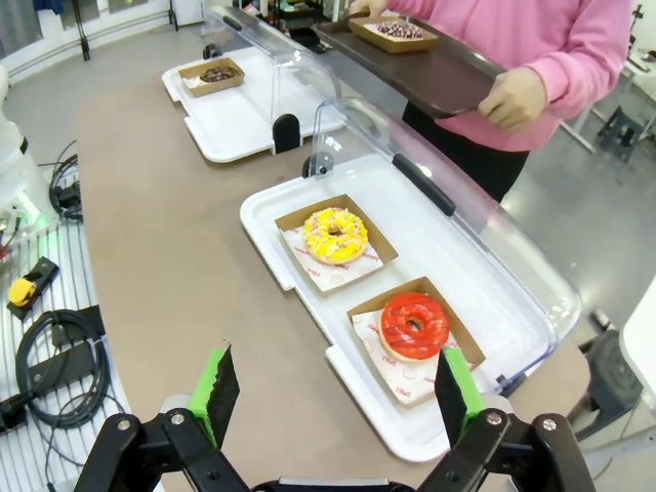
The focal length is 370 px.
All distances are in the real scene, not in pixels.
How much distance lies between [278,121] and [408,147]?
1.030ft

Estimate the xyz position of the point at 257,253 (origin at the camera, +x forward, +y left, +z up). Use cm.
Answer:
(54.6, 10.6, 0.1)

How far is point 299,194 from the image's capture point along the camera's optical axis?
59.5 centimetres

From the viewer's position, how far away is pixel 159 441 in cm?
8.7

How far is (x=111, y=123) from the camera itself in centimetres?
73.2

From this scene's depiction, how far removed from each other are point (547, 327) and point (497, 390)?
14.8cm

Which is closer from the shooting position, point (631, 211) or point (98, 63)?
point (631, 211)

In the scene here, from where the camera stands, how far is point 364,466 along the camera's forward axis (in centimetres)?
38.0

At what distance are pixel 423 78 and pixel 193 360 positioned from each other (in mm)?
567

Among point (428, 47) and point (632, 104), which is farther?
point (632, 104)

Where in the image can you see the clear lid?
(482,232)

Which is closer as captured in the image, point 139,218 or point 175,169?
point 139,218

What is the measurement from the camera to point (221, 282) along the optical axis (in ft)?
1.680

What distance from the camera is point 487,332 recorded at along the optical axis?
0.490m

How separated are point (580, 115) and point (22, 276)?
3.573 meters

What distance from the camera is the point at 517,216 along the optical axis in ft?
6.340

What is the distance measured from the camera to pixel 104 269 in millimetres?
509

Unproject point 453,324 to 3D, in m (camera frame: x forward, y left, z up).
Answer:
(0.468, -0.165, -0.093)

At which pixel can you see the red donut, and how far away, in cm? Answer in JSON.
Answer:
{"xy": [414, 326], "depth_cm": 46.0}
